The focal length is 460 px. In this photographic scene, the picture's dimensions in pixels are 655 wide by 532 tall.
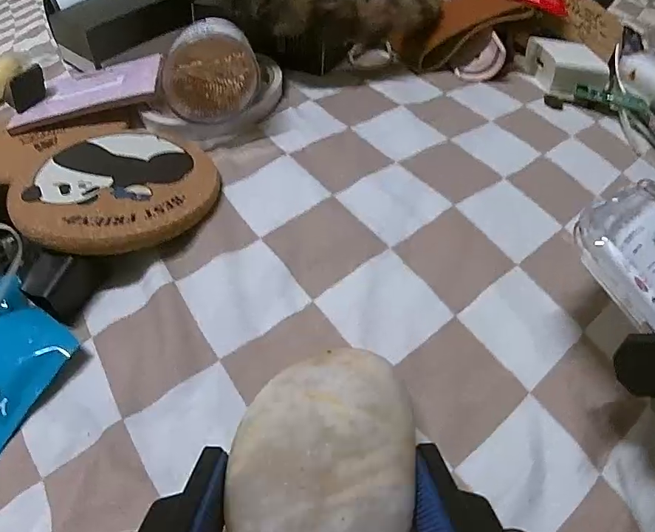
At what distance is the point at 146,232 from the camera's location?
0.528 ft

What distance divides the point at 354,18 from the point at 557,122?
5.36 inches

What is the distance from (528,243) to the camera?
0.589ft

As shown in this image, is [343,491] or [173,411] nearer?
[343,491]

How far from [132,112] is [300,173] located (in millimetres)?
114

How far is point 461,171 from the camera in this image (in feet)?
0.689

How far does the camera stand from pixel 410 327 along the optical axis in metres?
0.154

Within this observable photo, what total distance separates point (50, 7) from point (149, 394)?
371 millimetres

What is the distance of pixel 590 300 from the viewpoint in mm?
161

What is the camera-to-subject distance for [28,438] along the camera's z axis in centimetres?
12.5

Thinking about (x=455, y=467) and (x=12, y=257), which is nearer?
(x=455, y=467)

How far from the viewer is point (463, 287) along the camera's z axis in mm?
165

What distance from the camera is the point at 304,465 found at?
0.091 m

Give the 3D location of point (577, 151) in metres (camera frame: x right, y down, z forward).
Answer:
(0.143, -0.071, 0.228)

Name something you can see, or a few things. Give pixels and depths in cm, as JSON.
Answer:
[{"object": "blue packet", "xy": [9, 382], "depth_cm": 13.0}, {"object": "smooth pale stone", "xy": [320, 485], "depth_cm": 8.8}, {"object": "jar", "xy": [213, 72], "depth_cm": 20.4}, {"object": "panda cork coaster", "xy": [113, 190], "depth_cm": 17.4}, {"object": "checkered cloth", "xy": [393, 220], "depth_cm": 18.7}]

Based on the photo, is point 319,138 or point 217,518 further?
point 319,138

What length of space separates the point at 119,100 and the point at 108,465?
0.633ft

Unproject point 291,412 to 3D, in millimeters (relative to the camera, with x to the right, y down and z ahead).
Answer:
(-8, 34, 101)
